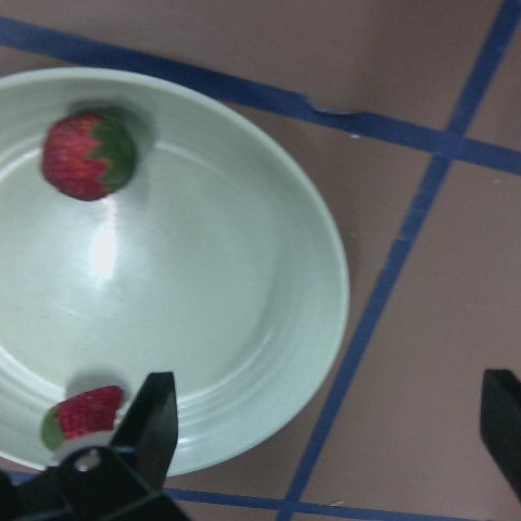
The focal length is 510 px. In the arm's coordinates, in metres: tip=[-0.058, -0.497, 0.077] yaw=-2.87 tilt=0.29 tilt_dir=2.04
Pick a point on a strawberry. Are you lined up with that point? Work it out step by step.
Strawberry: pixel (90, 154)
Where the gripper would land: (311, 276)
Offset right in the image ≈ -0.078 m
Offset up in the image ≈ 0.059 m
Image right, in the arm's axes = (cos(yaw), sin(yaw)) = (cos(-2.87), sin(-2.87)) = (-0.963, -0.268)
Image up, in the arm's axes = (-sin(yaw), cos(yaw)) = (0.268, -0.963)
Move = offset right × image right + offset up × image up = -0.078 × (-0.963, -0.268) + 0.059 × (0.268, -0.963) = (0.091, -0.036) m
Goal = tip + move = (-0.058, -0.497) + (0.091, -0.036) = (0.033, -0.533) m
Distance to move = √(0.091² + (-0.036)²) = 0.098 m
Lined up (within 0.02 m)? 0.098 ≥ 0.02, so no
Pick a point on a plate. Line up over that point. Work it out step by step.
Plate: pixel (203, 274)
Where the gripper would land: (311, 276)
Offset right in the image ≈ -0.046 m
Offset up in the image ≈ 0.001 m
Image right, in the arm's axes = (cos(yaw), sin(yaw)) = (cos(-2.87), sin(-2.87)) = (-0.963, -0.268)
Image up, in the arm's axes = (-sin(yaw), cos(yaw)) = (0.268, -0.963)
Move = offset right × image right + offset up × image up = -0.046 × (-0.963, -0.268) + 0.001 × (0.268, -0.963) = (0.045, 0.011) m
Goal = tip + move = (-0.058, -0.497) + (0.045, 0.011) = (-0.013, -0.486) m
Distance to move = √(0.045² + 0.011²) = 0.046 m
Lined up already (within 0.02 m)? 0.046 ≥ 0.02, so no
